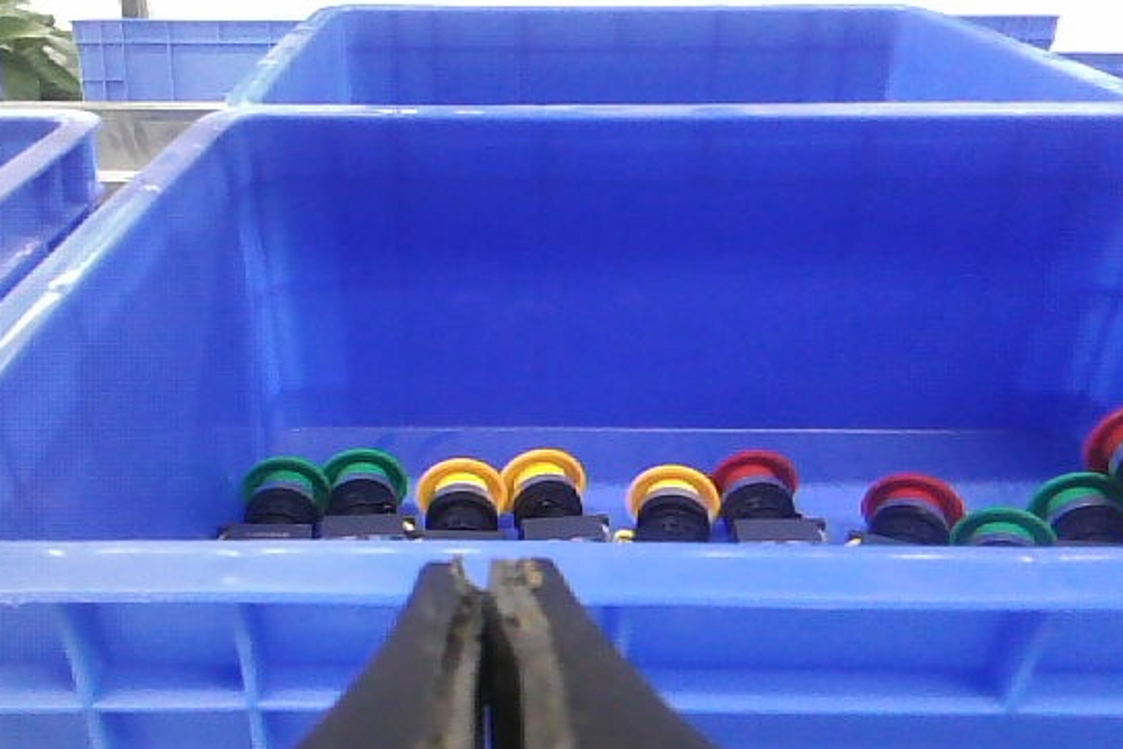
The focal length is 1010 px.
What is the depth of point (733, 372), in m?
0.493
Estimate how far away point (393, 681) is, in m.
0.091
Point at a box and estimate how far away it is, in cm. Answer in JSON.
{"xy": [382, 56], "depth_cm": 74.9}
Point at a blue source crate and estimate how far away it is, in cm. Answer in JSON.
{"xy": [135, 60], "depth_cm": 142.7}
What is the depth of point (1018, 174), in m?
0.445
